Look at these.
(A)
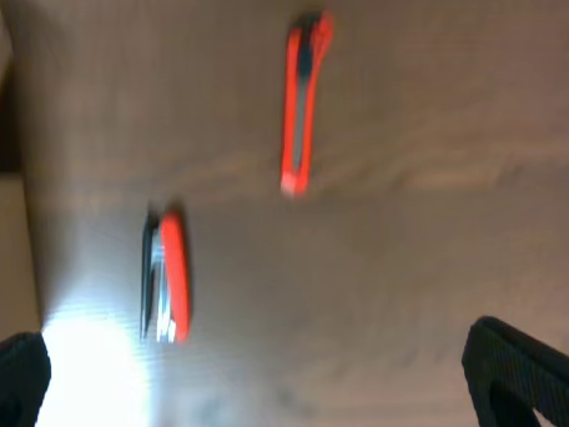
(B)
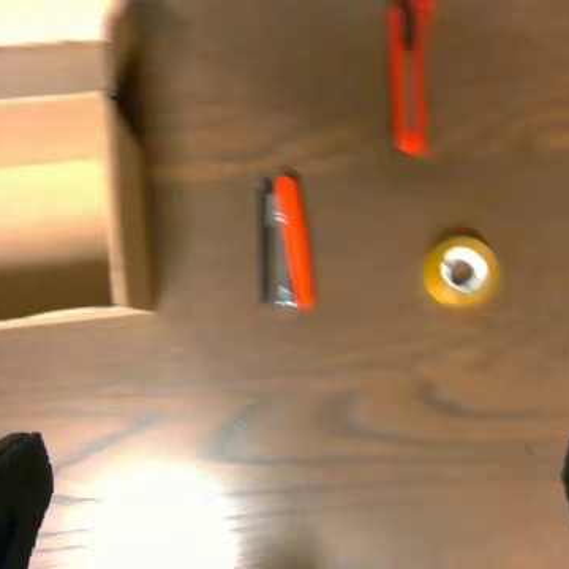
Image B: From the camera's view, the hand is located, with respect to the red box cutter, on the left.
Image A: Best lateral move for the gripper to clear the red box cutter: right.
